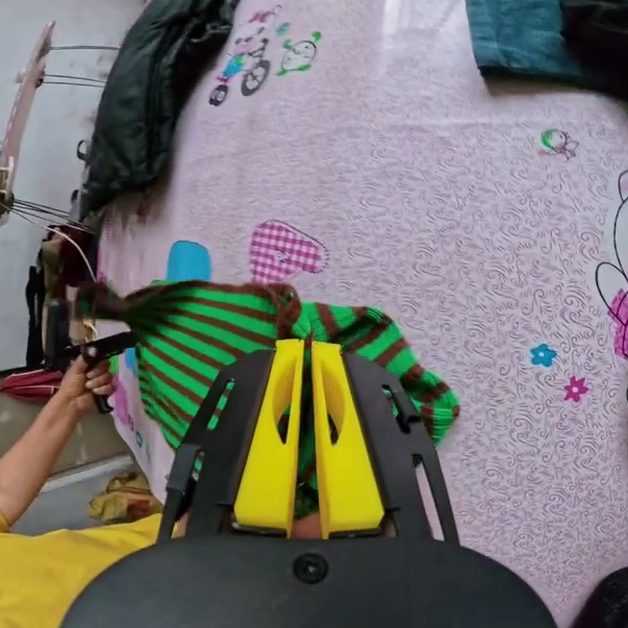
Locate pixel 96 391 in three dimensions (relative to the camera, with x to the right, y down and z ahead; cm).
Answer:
(-42.9, 14.4, 46.5)

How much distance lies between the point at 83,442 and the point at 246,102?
2462 millimetres

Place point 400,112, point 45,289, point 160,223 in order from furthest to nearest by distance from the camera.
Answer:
point 45,289 → point 160,223 → point 400,112

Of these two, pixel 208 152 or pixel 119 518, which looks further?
pixel 119 518

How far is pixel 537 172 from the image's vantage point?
0.161 metres

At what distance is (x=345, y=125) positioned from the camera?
25.7 centimetres

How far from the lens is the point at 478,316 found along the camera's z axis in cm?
19.4

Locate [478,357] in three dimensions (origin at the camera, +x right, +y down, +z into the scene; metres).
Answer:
(0.120, 0.030, 0.193)

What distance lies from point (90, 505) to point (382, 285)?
2953mm

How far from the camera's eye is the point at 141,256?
0.577 meters

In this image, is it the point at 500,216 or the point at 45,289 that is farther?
the point at 45,289

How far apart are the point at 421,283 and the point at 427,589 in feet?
0.686

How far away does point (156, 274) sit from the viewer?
20.52 inches

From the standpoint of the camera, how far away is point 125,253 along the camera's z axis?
65.3 cm

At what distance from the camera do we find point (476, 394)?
0.191m

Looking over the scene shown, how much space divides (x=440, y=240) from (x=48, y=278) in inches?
51.11

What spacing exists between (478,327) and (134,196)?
29.88 inches

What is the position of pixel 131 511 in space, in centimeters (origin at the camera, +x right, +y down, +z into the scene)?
(-150.5, 160.8, 176.9)

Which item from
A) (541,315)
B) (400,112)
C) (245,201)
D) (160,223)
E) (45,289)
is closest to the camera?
(541,315)

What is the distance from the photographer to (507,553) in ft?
0.528

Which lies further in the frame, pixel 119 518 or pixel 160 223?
pixel 119 518

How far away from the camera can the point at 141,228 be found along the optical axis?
1.889ft

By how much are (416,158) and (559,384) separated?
202mm
